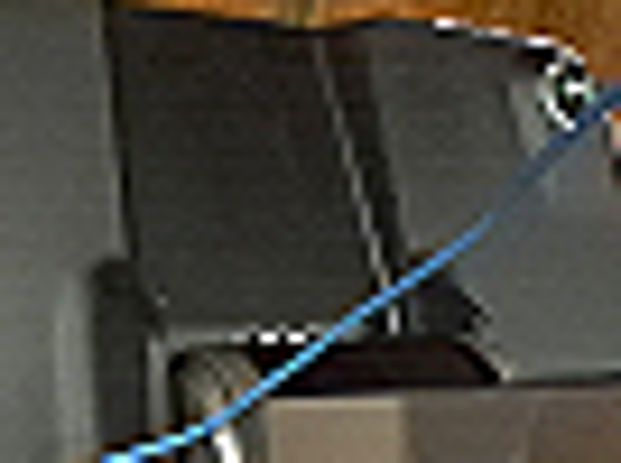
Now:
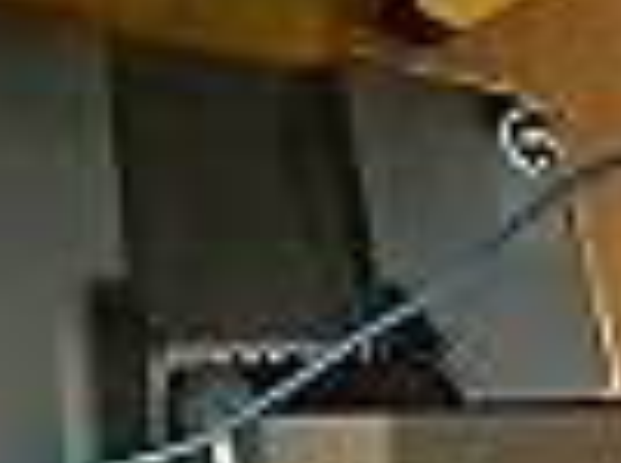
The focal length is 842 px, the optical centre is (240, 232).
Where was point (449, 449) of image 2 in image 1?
[469, 431]
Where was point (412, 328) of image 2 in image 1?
[444, 301]
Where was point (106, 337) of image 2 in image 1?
[104, 322]
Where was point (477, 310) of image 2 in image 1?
[517, 279]
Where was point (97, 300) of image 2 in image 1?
[94, 283]
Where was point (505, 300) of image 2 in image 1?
[547, 271]
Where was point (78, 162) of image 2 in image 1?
[72, 134]
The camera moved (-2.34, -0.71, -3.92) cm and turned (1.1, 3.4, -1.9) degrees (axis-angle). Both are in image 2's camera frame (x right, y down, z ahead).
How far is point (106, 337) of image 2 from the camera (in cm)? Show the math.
In image 1: (104, 322)
Lens distortion: small
With the camera's turn undone = (104, 322) rotated by (-1.1, -3.4, 1.9) degrees = (49, 334)
Disparity in x = 49 - 106 = -57 px
Pixels from centre = 49 - 240 = -191 px
Depth = (focal length · move right - pixels from centre · move ahead) / disparity = (842 · (-2.34) - (-191) · (-3.92)) / (-57) = (-1970.28 - 748.72) / (-57) = -2719 / (-57) = 47.7 cm
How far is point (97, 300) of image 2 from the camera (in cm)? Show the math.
In image 1: (94, 283)
Lens distortion: small
With the camera's turn undone = (94, 283) rotated by (-1.1, -3.4, 1.9) degrees = (40, 294)
Disparity in x = 40 - 97 = -57 px
Pixels from centre = 40 - 240 = -200 px
Depth = (focal length · move right - pixels from centre · move ahead) / disparity = (842 · (-2.34) - (-200) · (-3.92)) / (-57) = (-1970.28 - 784) / (-57) = -2754.28 / (-57) = 48.3 cm
